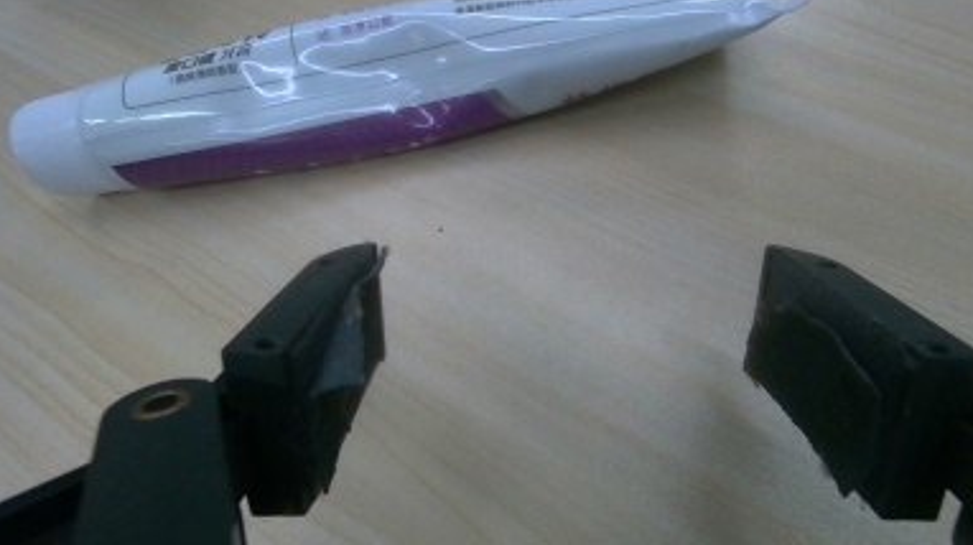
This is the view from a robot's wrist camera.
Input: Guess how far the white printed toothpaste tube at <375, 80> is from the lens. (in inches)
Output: 6 in
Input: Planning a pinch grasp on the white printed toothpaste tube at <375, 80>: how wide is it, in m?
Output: 0.04 m
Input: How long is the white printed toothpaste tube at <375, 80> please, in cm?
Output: 20 cm
